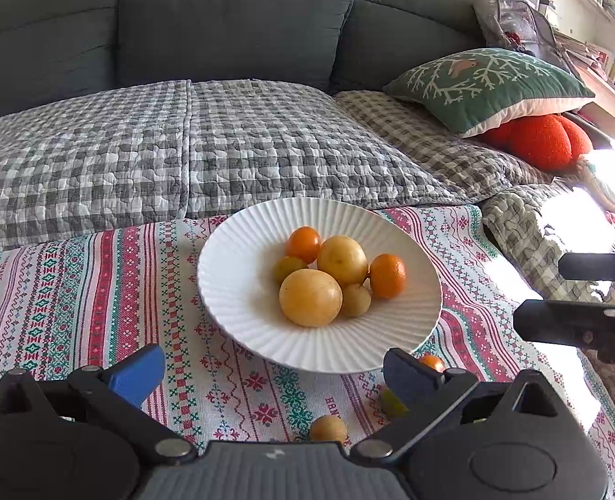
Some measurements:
Input: The surface at column 468, row 281 and the surface at column 473, row 126: which one is nearer to the camera?
Output: the surface at column 468, row 281
Input: The surface at column 26, row 280 and the surface at column 119, row 59: which one is nearer to the camera?
Output: the surface at column 26, row 280
Input: The surface at column 360, row 438 and the surface at column 90, row 195: which one is nearer to the camera?
Output: the surface at column 360, row 438
